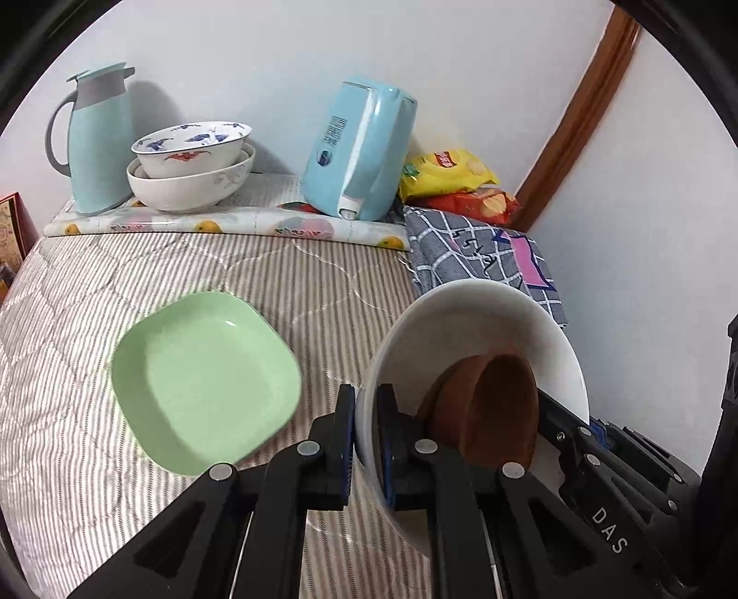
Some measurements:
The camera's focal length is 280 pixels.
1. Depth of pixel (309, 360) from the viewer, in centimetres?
26 centimetres or so.
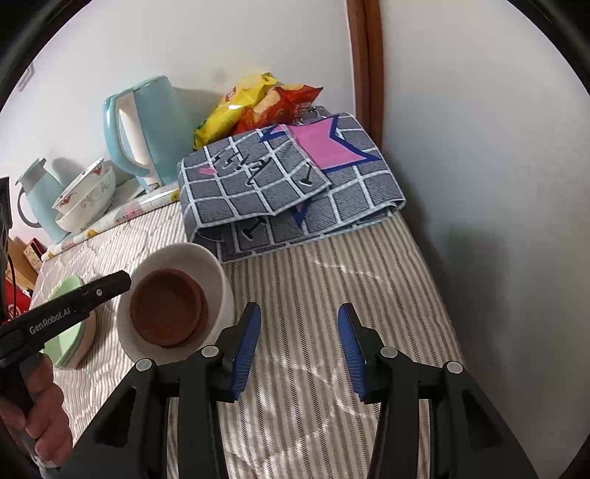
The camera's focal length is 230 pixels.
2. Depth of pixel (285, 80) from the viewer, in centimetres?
38 centimetres or so.
